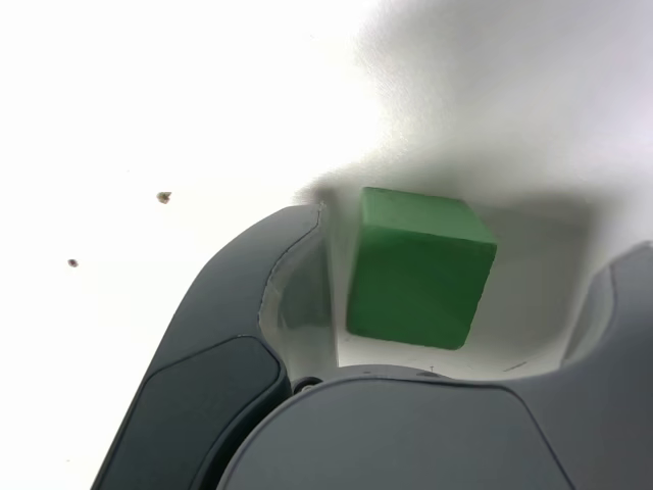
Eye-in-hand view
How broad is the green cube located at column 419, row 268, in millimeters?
41 mm.
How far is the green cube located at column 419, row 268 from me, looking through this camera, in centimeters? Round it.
12 cm.
